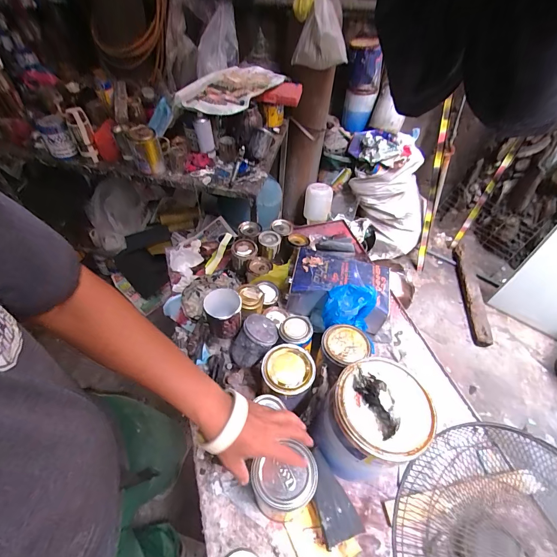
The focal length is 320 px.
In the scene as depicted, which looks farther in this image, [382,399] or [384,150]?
[384,150]

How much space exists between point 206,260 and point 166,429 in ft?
1.543

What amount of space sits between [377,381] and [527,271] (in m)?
1.652

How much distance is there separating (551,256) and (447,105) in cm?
90.8

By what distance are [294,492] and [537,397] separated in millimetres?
1647

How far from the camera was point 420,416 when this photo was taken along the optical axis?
1.695 ft

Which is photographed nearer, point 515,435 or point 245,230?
point 515,435

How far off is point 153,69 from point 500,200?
7.131ft

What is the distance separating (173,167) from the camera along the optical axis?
1.217 m

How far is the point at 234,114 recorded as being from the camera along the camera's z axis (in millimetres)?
1205

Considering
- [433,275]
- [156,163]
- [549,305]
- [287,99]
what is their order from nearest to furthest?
[156,163] < [287,99] < [549,305] < [433,275]

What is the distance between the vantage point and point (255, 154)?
1.258 metres

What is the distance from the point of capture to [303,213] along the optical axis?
1.947 m

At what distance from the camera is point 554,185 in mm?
1915

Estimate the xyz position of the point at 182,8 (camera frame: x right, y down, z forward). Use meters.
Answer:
(-0.484, -1.362, 1.608)

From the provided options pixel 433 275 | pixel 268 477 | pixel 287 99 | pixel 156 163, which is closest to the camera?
pixel 268 477

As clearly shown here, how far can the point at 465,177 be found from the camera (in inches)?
85.40

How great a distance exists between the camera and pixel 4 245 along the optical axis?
0.964 ft

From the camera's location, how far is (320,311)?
0.857 meters

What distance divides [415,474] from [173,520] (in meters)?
0.912

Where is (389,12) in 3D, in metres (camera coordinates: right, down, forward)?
(0.095, -0.228, 0.276)

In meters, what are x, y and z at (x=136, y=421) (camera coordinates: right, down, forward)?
(-0.270, 0.271, 0.601)

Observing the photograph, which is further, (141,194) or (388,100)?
(141,194)
